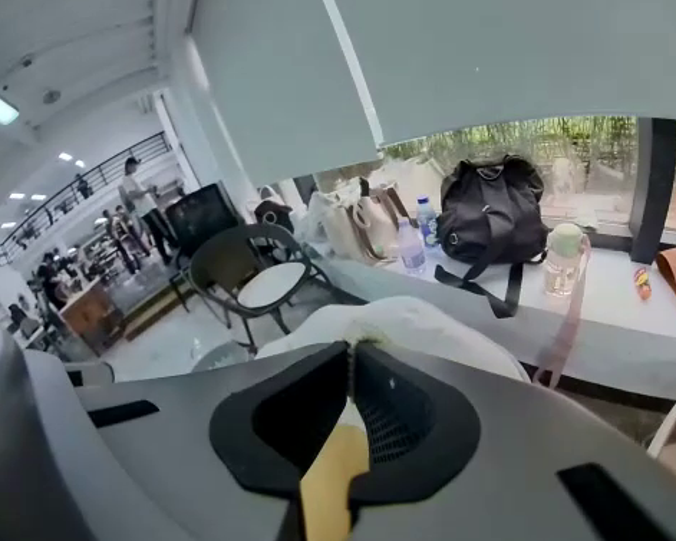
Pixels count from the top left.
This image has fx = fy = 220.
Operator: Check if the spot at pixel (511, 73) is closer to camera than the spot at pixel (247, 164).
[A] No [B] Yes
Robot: [B] Yes
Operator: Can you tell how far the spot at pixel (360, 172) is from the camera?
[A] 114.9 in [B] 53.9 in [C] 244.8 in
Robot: [B] 53.9 in
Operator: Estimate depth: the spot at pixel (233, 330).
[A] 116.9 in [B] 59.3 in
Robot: [B] 59.3 in
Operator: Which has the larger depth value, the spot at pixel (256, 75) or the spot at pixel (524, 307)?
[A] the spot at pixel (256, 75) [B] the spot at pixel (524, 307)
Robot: [A] the spot at pixel (256, 75)
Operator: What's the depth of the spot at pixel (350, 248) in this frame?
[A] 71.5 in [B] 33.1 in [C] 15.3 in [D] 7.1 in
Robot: [B] 33.1 in
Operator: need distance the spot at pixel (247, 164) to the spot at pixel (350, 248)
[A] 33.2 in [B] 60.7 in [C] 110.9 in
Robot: [B] 60.7 in
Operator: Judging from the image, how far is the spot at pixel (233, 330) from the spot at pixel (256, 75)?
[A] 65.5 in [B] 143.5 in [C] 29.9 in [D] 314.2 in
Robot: [A] 65.5 in
